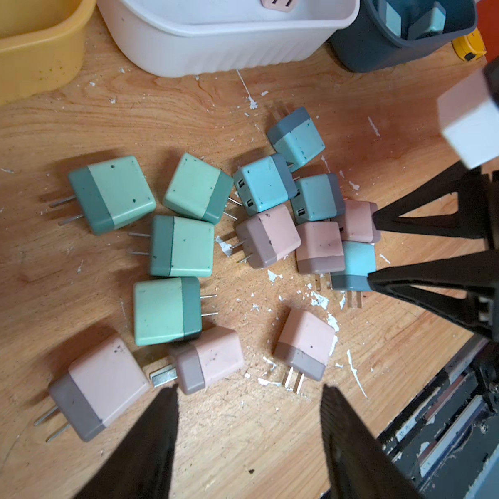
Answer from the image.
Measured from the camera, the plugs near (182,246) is 20 cm away.
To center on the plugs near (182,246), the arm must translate left.
